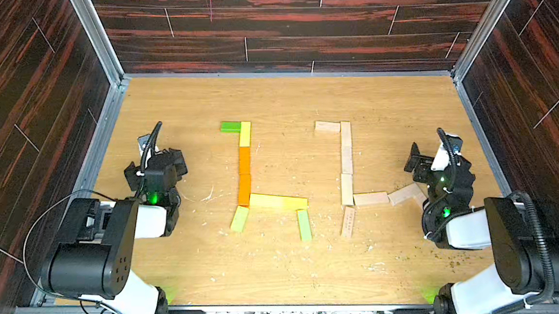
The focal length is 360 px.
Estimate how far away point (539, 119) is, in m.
0.875
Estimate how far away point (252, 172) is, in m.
0.995
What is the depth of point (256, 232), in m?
0.881
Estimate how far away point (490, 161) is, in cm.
105.1
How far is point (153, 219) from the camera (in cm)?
64.9
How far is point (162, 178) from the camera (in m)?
0.717
